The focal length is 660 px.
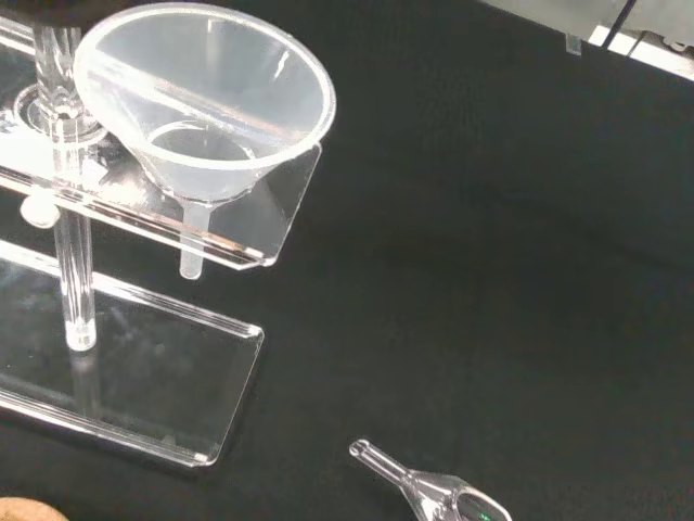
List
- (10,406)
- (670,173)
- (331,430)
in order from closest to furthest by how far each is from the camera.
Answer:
(10,406), (331,430), (670,173)

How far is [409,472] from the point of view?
0.39m

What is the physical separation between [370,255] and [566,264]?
6.81 inches

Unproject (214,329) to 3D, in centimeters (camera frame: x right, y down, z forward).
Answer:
(-8.8, 4.4, 43.1)

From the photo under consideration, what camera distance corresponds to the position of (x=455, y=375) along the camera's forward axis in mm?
458

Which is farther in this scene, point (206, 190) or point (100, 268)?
point (100, 268)

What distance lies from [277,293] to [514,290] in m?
0.19

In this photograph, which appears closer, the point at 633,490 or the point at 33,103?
the point at 33,103

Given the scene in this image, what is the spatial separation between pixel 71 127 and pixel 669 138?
65.2cm

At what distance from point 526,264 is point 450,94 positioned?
21.5 cm

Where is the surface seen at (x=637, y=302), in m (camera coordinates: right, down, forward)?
(0.236, 0.034, 0.550)

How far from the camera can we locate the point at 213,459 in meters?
0.38

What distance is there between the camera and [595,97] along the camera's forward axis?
29.05 inches

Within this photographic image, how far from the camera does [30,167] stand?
250 millimetres

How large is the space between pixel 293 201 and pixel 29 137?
103 millimetres

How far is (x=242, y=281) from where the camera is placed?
0.46 m

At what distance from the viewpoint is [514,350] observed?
485 millimetres

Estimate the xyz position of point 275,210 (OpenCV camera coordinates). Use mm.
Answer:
(-30, -21, 264)

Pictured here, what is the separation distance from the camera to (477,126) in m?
0.65

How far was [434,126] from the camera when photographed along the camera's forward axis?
0.63 metres

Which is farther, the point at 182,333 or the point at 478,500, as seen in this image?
the point at 182,333

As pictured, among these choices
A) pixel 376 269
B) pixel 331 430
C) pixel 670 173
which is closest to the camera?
pixel 331 430

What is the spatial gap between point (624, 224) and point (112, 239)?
441 millimetres
